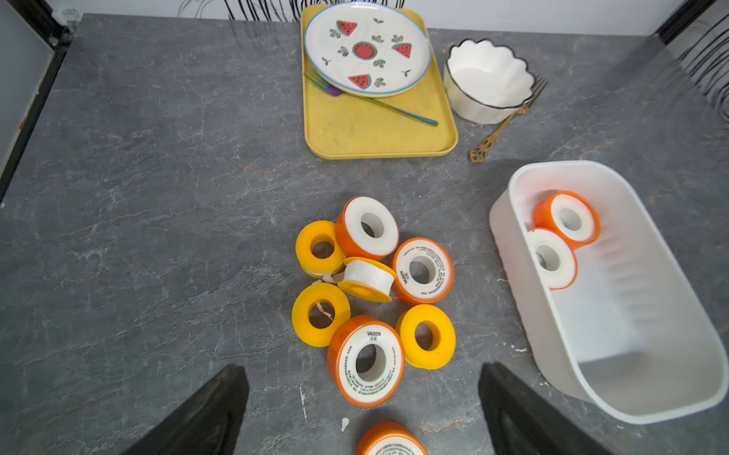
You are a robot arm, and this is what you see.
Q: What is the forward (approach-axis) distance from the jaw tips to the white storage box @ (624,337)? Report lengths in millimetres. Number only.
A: 151
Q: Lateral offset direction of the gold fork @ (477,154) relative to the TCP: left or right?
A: right
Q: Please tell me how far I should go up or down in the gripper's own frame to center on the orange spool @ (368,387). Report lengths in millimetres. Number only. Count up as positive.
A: -137
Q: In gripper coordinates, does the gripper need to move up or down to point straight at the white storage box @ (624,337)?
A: down
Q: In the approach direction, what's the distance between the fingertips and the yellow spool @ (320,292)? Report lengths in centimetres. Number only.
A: 14.5
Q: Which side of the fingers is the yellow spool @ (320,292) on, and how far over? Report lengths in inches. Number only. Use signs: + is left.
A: 1.7
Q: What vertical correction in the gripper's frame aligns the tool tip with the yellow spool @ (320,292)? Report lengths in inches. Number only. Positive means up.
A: -3.4
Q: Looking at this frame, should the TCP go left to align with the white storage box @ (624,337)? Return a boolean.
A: False
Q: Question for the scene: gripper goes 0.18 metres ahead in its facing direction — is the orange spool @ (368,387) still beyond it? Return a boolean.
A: False
